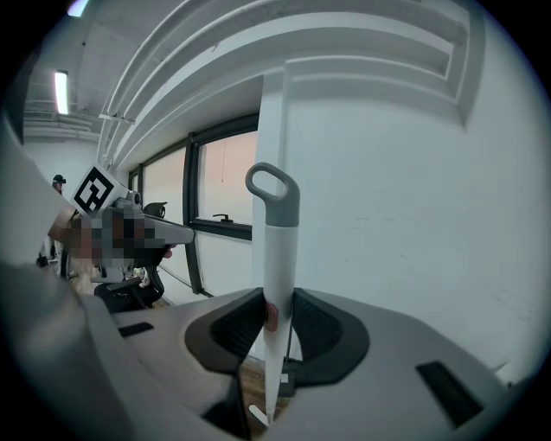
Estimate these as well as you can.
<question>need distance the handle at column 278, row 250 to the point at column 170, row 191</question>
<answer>Roughly 1.817 m.</answer>
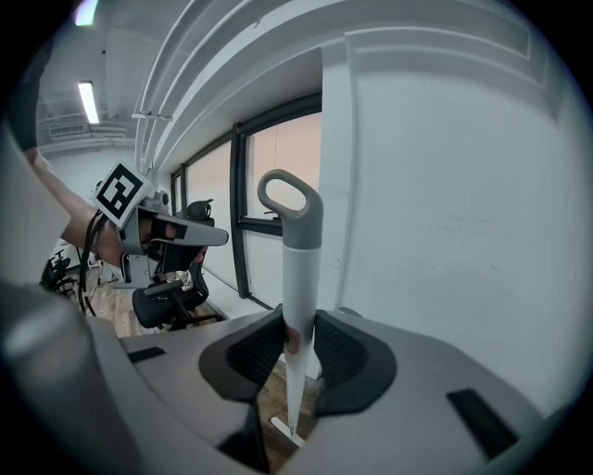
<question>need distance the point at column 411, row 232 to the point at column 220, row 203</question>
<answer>Roughly 1.634 m.</answer>
